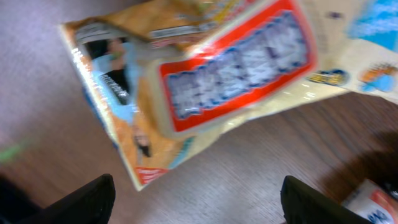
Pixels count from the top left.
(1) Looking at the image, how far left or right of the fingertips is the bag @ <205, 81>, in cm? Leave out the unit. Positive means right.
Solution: 0.5
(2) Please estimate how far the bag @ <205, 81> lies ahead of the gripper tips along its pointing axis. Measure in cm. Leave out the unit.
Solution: 4.7
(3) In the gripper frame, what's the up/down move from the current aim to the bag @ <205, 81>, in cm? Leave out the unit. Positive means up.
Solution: 3.7
